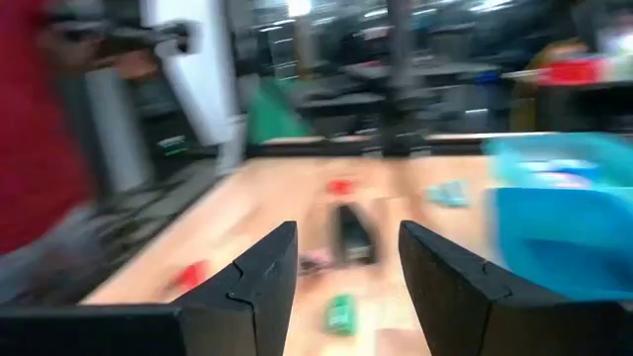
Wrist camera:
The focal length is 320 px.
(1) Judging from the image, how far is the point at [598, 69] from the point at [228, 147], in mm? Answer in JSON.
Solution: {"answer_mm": 2323}
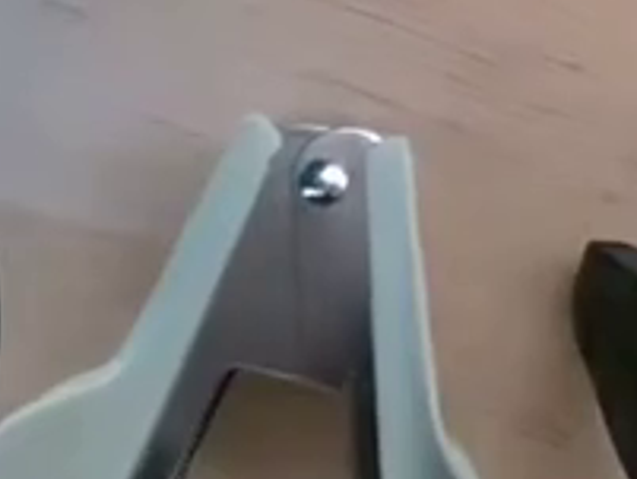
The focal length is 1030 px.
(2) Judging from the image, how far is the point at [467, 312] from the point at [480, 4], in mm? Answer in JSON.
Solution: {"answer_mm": 34}
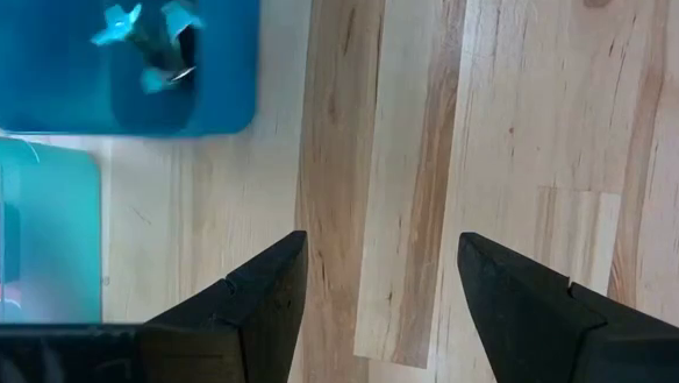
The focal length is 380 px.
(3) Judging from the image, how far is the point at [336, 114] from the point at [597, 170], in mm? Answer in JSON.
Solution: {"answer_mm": 144}
